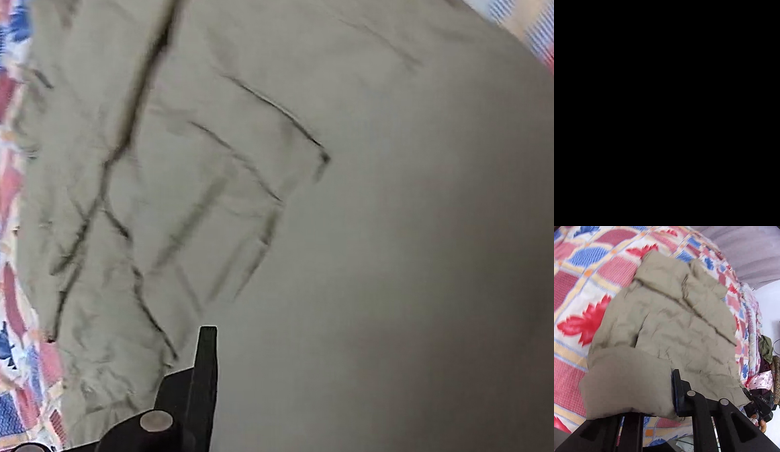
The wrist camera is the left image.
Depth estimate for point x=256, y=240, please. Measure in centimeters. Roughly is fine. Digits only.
20
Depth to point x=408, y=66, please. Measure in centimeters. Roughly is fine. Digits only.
14
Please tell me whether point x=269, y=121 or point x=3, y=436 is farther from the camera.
point x=3, y=436
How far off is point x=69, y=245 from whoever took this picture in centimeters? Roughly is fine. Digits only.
39
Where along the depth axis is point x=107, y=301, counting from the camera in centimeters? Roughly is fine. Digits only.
34
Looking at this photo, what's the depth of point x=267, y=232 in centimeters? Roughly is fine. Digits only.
20
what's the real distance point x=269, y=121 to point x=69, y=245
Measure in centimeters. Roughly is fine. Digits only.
29
